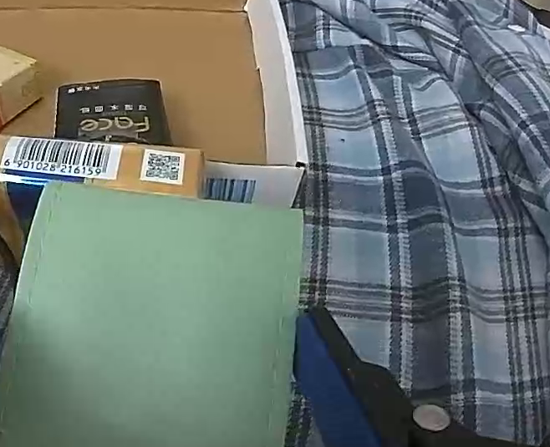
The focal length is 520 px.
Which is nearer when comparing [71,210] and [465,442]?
[465,442]

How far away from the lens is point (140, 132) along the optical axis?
19.7 cm

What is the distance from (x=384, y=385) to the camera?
0.092m

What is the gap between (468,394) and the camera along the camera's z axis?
0.162 m

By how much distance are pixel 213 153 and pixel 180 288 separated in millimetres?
119

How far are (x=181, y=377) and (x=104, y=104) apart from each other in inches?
5.38

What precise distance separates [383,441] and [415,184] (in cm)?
16.4

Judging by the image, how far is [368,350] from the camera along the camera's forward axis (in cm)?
18.0

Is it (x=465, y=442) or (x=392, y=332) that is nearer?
(x=465, y=442)

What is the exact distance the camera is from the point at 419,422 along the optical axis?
0.083m

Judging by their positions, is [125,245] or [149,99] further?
[149,99]

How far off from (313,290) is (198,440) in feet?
0.311

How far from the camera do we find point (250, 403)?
4.41 inches

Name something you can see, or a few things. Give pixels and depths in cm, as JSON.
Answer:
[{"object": "green sheet", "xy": [150, 373], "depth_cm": 10.9}]

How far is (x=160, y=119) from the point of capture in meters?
0.206

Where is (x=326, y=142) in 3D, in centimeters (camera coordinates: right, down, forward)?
(2.5, -3.8, 24.6)

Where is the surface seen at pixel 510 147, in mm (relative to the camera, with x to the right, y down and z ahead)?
(118, -33, 232)

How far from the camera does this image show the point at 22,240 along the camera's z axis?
0.521ft
